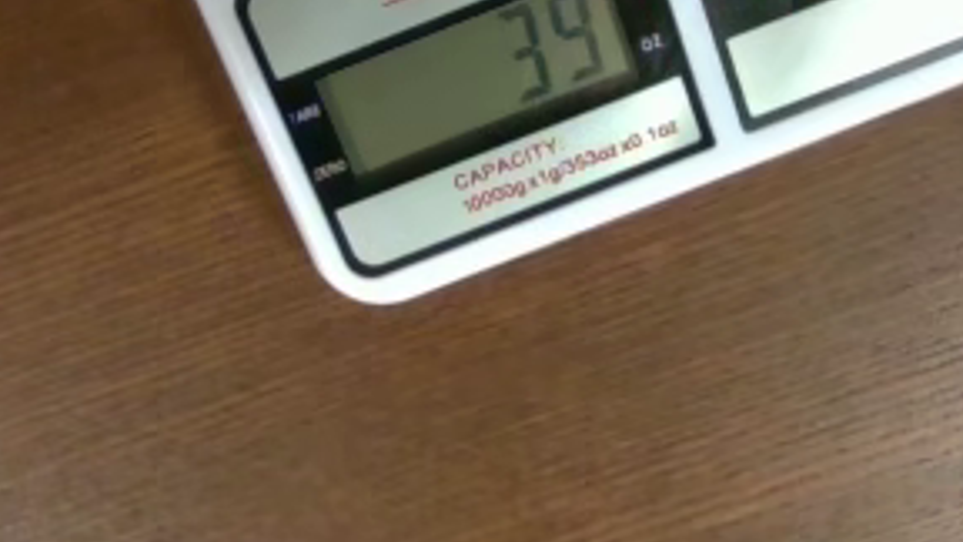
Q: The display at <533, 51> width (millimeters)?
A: 18mm
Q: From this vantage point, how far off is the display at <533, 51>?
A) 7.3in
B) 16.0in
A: A) 7.3in
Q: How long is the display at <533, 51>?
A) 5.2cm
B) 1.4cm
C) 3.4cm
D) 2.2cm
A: A) 5.2cm
